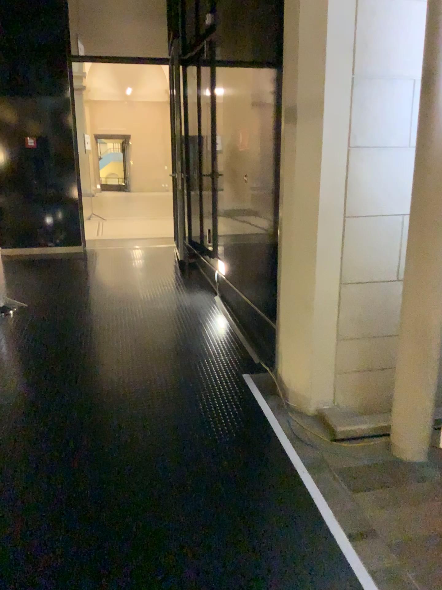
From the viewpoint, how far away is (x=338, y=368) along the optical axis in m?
3.12

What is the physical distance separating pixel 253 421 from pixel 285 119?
175 centimetres

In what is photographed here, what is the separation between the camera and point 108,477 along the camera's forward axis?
2.36 metres

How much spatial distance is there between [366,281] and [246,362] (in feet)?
3.64

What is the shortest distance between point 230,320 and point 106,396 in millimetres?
1609

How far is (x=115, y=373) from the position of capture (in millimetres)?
3385

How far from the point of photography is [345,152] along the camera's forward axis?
2.78 meters

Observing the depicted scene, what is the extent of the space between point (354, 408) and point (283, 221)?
50.9 inches

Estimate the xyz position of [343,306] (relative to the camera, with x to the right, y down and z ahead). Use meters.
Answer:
(0.76, 0.11, 3.03)

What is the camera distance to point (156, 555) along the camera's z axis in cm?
191

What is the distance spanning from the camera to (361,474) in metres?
2.54

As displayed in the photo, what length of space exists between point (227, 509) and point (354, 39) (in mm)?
2476

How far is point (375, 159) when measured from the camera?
2830 mm

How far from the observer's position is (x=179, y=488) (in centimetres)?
228

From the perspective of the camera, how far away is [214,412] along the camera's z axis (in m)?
2.89

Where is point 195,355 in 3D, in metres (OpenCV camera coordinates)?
(-0.18, 0.50, 3.69)

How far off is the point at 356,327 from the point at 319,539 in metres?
1.40

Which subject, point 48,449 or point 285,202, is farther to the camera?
point 285,202

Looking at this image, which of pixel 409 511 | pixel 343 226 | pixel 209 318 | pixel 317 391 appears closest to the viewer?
pixel 409 511

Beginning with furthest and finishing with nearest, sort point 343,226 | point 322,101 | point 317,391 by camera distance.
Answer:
point 317,391, point 343,226, point 322,101

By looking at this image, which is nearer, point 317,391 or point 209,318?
point 317,391

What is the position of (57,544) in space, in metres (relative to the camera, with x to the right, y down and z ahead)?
(-0.65, 1.02, 1.95)

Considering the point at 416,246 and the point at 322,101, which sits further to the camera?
the point at 322,101
